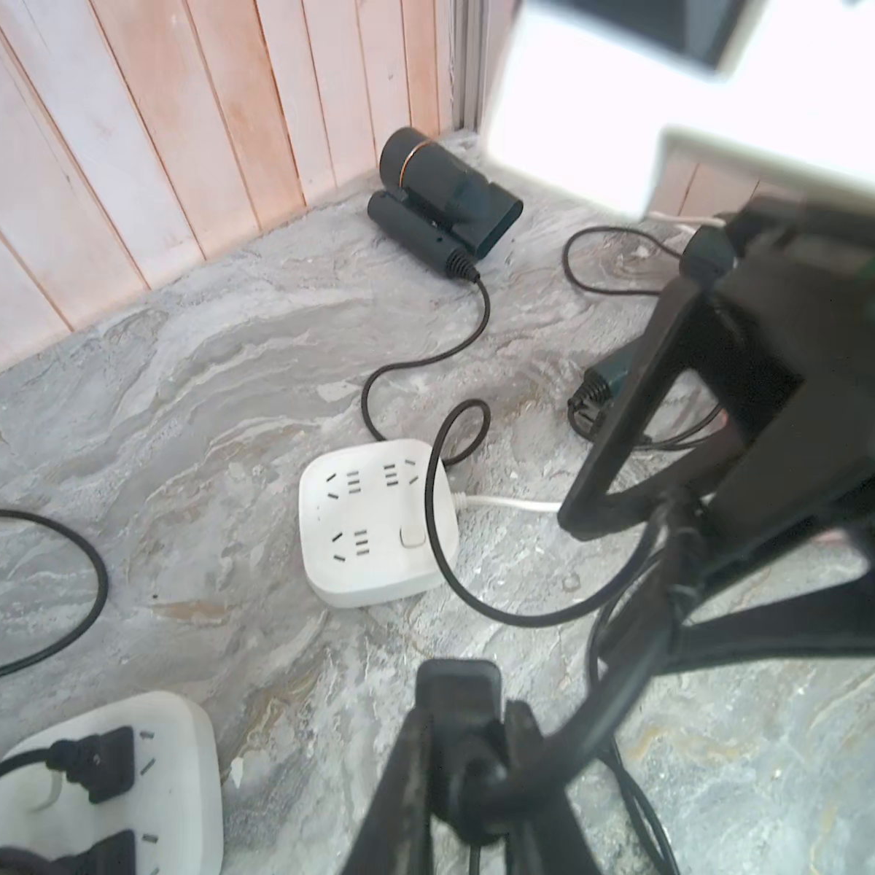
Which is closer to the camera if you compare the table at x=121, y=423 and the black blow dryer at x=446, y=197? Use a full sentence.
Measured from the camera, the closer of the table at x=121, y=423 and the black blow dryer at x=446, y=197 is the table.
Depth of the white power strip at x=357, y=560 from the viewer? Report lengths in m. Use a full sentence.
The range from the camera to the white power strip at x=357, y=560 is 0.291 m.
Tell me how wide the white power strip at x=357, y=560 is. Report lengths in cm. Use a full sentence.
The breadth of the white power strip at x=357, y=560 is about 7.7 cm.
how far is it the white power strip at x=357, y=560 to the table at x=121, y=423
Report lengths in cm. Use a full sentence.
distance from the white power strip at x=357, y=560 to the table at x=121, y=423 is roughly 22.9 cm
